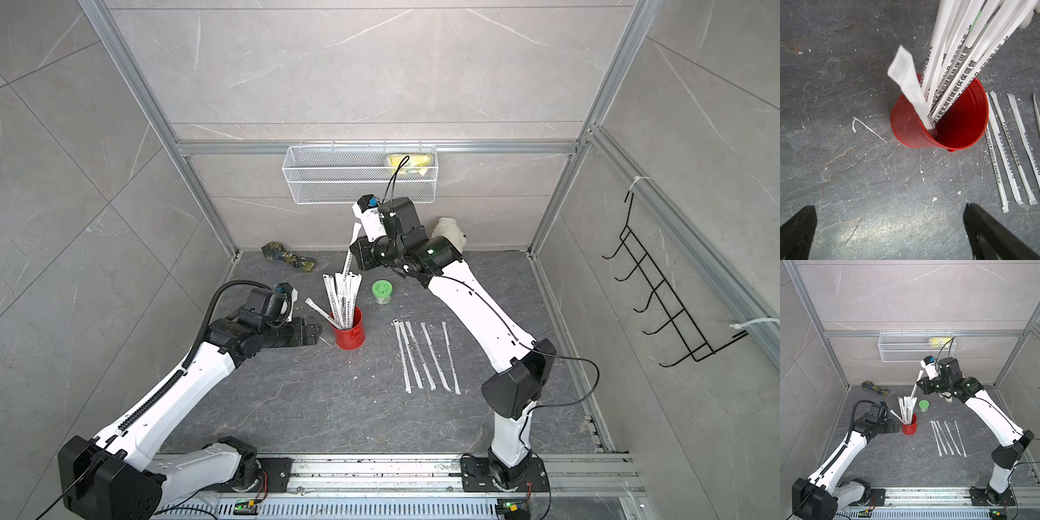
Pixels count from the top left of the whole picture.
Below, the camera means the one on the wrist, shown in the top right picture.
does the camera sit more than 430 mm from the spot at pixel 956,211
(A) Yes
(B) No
(B)

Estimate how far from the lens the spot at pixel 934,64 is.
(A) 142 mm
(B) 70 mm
(A)

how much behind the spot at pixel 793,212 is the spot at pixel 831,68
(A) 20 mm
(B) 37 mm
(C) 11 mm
(B)

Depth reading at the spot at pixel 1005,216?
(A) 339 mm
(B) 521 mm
(A)

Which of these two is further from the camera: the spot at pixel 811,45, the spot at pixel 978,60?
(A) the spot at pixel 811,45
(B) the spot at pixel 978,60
(A)

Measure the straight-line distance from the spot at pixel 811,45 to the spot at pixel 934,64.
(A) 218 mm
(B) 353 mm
(A)

